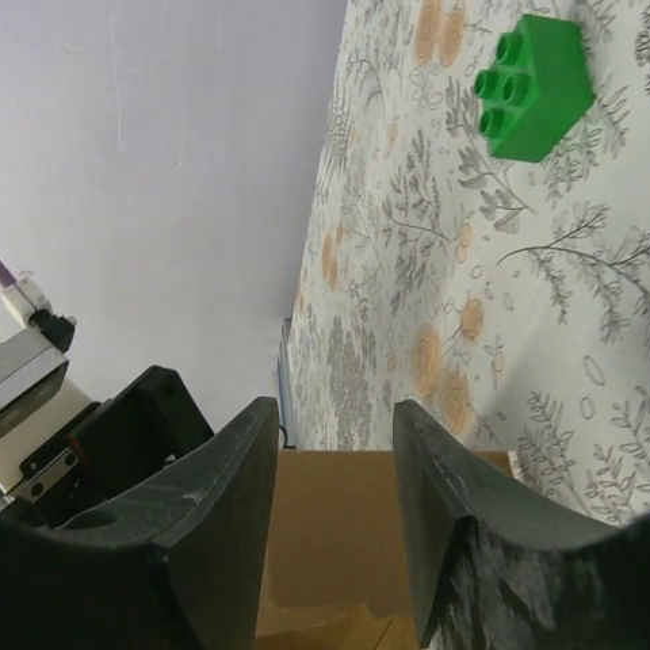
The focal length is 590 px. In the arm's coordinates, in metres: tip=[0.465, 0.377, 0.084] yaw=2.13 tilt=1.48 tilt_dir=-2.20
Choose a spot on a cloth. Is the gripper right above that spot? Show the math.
Cloth: pixel (626, 301)
Spot straight below the gripper: (598, 413)
Gap right in the picture ≈ 0.019 m
Gap up in the picture ≈ 0.027 m
Picture right, in the arm's axes = (cos(yaw), sin(yaw)) = (cos(2.13), sin(2.13)) = (-0.531, 0.848)
Picture up, in the arm's axes = (-sin(yaw), cos(yaw)) = (-0.848, -0.531)
Move = gap right · picture right + gap up · picture up = 0.019 · (-0.531, 0.848) + 0.027 · (-0.848, -0.531) = (-0.033, 0.002) m
Target = tip + move = (0.465, 0.377) + (-0.033, 0.002) = (0.432, 0.379) m
Length of the move = √((-0.033)² + 0.002²) = 0.033 m
Lined up (within 0.02 m)? 0.033 ≥ 0.02, so no
